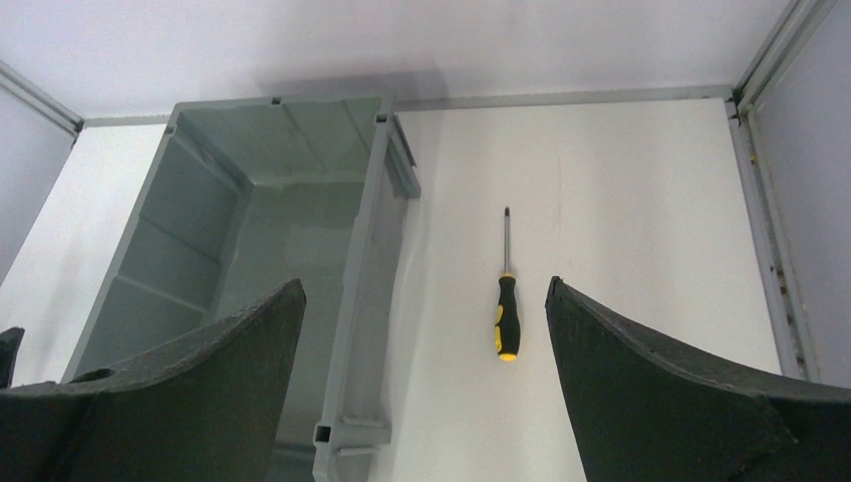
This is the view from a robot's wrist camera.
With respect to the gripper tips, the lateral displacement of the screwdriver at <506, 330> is 89 millimeters to the right.
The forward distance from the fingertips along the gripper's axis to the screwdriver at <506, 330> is 147 millimeters.
